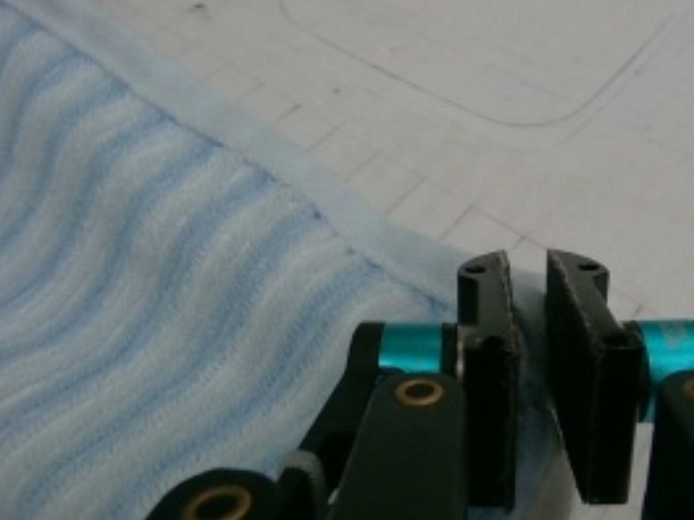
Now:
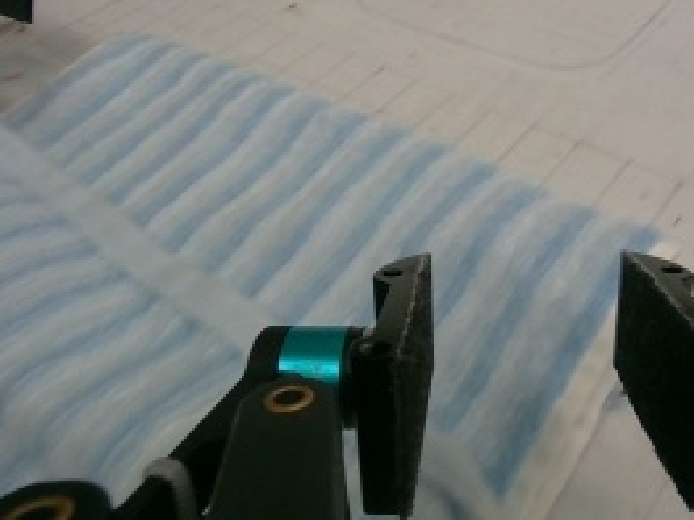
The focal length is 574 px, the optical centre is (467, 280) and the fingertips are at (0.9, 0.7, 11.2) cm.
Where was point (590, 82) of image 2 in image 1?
[546, 149]
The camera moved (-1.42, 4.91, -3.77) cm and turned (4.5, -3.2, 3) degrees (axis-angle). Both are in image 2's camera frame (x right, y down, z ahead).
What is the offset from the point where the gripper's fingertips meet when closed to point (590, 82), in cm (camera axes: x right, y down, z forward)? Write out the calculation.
In image 1: (546, 149)
Lens distortion: small
With the camera's turn undone = (546, 149) rotated by (-4.5, 3.2, -3) degrees = (572, 190)
Disparity in y = 190 - 82 = 108 px
Pixels from centre = 190 - 280 = -90 px
Depth = (focal length * move down - pixels from centre * move ahead) / disparity = (574 * 4.91 - (-90) * (-3.77)) / 108 = (2818.34 - 339.3) / 108 = 2479.04 / 108 = 23.0 cm
Right of the camera = (x - centre x) * depth / focal length = (590 - 467) * 23.0 / 574 = 4.9 cm
Down from the camera = (y - centre y) * depth / focal length = (82 - 280) * 23.0 / 574 = -7.9 cm
Offset = (right, down, depth) - fingertips = (4.9, -7.9, 23.0) - (0.9, 0.7, 11.2) = (4.0, -8.6, 11.8) cm
If I closed now, would that point be between the fingertips? no
